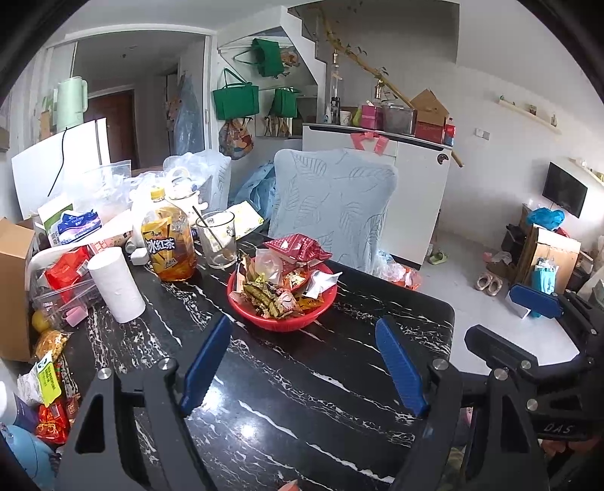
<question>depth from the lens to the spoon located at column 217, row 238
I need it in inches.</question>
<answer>17.6 inches</answer>
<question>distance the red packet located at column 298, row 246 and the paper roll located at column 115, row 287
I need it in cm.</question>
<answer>33.0 centimeters</answer>
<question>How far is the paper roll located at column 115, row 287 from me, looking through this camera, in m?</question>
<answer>0.301 meters</answer>
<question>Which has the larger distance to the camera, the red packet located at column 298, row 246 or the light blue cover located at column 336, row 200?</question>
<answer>the light blue cover</answer>
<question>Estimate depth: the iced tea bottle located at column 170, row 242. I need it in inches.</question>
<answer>15.4 inches</answer>
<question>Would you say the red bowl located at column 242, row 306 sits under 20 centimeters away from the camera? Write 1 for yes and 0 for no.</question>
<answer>0</answer>
